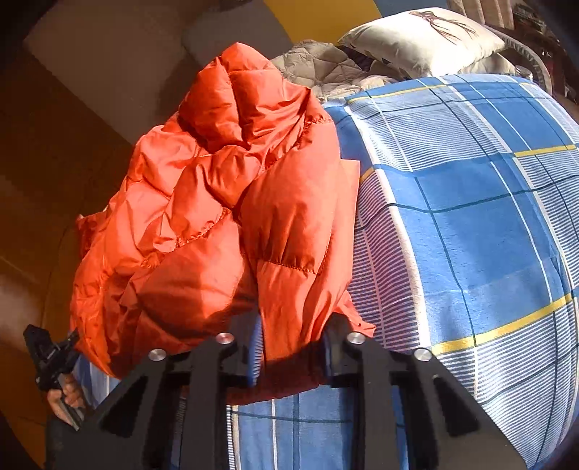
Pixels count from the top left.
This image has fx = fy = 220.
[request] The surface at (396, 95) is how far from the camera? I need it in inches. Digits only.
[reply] 9.5
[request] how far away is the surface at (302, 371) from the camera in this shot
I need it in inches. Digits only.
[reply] 3.6
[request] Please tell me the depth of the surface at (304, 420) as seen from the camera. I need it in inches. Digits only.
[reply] 5.4
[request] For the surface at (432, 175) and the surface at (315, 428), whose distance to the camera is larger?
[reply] surface at (432, 175)
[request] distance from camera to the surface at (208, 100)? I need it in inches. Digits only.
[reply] 5.7
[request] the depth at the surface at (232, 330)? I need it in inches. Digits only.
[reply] 3.3
